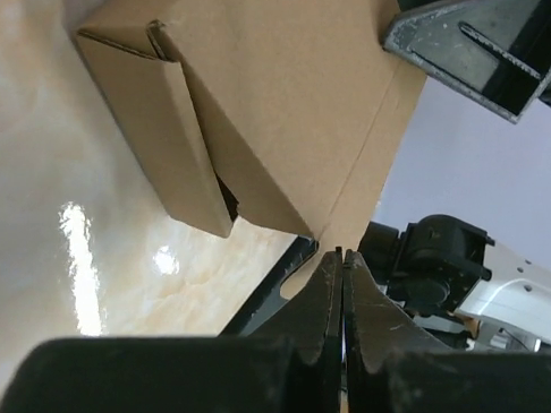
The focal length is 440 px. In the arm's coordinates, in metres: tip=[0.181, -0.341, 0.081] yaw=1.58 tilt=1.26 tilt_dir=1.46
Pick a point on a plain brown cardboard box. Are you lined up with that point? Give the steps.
Plain brown cardboard box: pixel (237, 57)
Where the gripper would land if it went straight down: (215, 224)
Error right in the picture ≈ 0.024 m
Error up in the picture ≈ 0.058 m
Picture right, in the arm's axes = (cos(yaw), sin(yaw)) = (cos(1.58), sin(1.58)) = (-0.009, 1.000)
Picture up, in the arm's axes = (-sin(yaw), cos(yaw)) = (-1.000, -0.009)
Move = error right × picture right + error up × picture up = 0.024 × (-0.009, 1.000) + 0.058 × (-1.000, -0.009) = (-0.058, 0.023) m
Target = tip + move = (0.181, -0.341) + (-0.058, 0.023) = (0.123, -0.318) m
Distance to move = √((-0.058)² + 0.023²) = 0.062 m
Lined up (within 0.02 m)? 0.062 ≥ 0.02, so no
